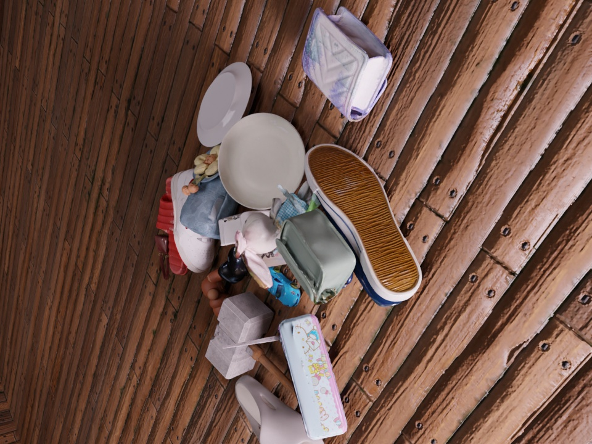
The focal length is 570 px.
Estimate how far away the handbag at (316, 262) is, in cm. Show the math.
Edges: (290, 217), (340, 291)
True span parallel to the image plane ≈ 13.9 cm
Span in the image = √((340 − 290)² + (291 − 217)²) = 89 px
Distance from the camera = focal length × true span / span in the image = 570 × 13.9 / 89 = 89.0 cm
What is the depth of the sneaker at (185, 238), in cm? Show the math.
Edges: (174, 175), (204, 272)
True span parallel to the image plane ≈ 23.0 cm
Span in the image = √((204 − 174)² + (272 − 175)²) = 102 px
Distance from the camera = focal length × true span / span in the image = 570 × 23.0 / 102 = 128.5 cm
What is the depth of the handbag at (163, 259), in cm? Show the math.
Edges: (161, 234), (164, 278)
True span parallel to the image plane ≈ 11.7 cm
Span in the image = √((164 − 161)² + (278 − 234)²) = 44 px
Distance from the camera = focal length × true span / span in the image = 570 × 11.7 / 44 = 151.6 cm
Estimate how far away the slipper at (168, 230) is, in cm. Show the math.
Edges: (167, 179), (184, 274)
True span parallel to the image plane ≈ 24.1 cm
Span in the image = √((184 − 167)² + (274 − 179)²) = 97 px
Distance from the camera = focal length × true span / span in the image = 570 × 24.1 / 97 = 141.6 cm
